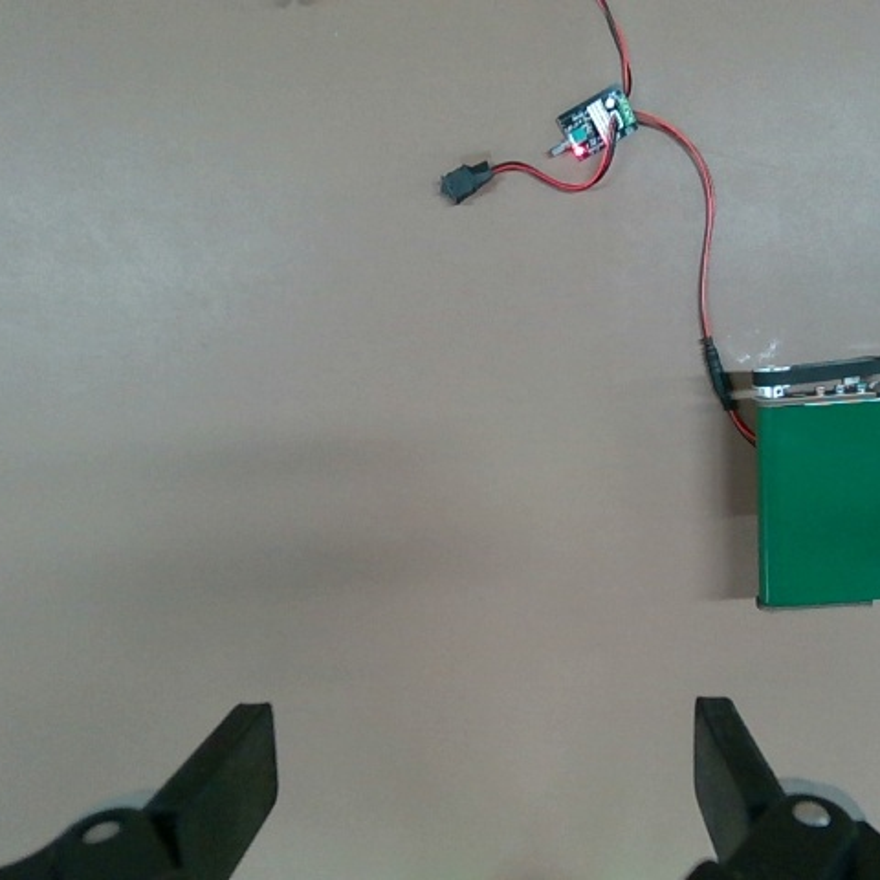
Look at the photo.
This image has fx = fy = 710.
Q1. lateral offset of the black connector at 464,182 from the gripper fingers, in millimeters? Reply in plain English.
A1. To be in line with the black connector at 464,182, the fingertips should slide 41 millimeters to the left.

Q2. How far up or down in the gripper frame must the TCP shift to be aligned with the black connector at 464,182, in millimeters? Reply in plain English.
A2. The up/down move of the end effector in its own frame that lines it up with the black connector at 464,182 is 225 millimeters up.

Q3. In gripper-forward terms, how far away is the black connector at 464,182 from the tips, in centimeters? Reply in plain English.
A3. For the fingertips to be even with the black connector at 464,182, the arm must advance 37.6 centimeters.

